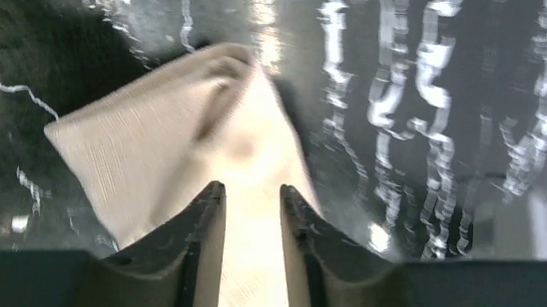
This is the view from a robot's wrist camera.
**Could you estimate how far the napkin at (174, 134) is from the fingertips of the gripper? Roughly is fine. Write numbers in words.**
four centimetres

